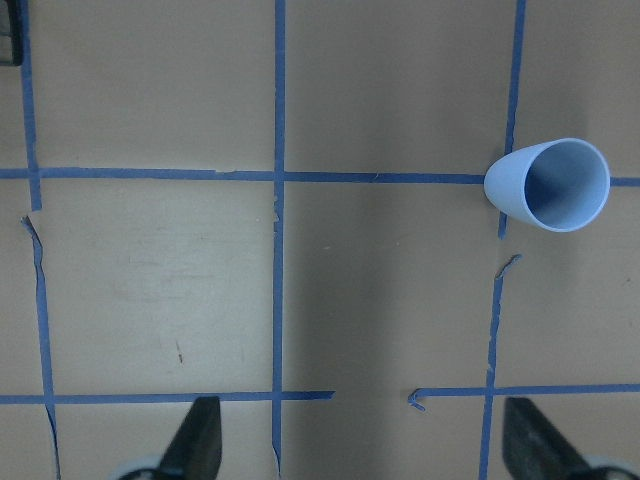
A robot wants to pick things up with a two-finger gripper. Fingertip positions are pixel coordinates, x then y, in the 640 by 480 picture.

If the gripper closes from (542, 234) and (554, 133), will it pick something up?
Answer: Yes

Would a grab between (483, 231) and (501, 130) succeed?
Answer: No

